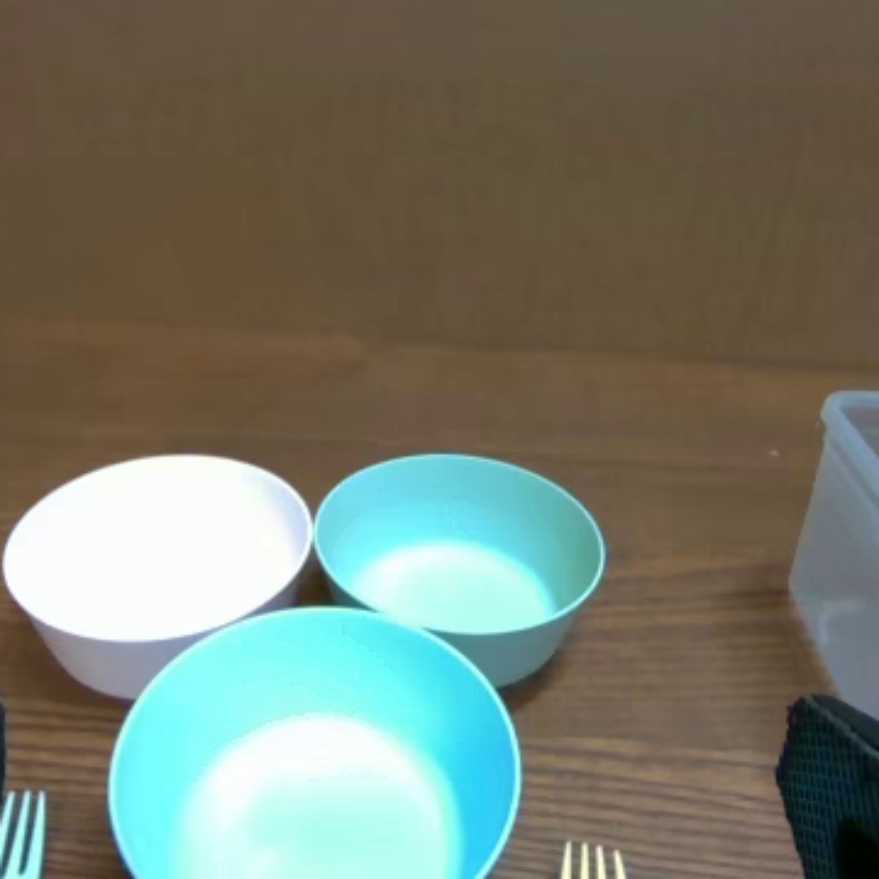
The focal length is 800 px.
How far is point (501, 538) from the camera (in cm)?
38.1
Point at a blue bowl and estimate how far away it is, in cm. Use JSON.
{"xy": [318, 760], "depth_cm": 27.8}
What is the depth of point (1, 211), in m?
0.593
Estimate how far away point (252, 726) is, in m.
0.280
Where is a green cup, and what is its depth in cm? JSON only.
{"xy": [460, 545], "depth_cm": 38.6}
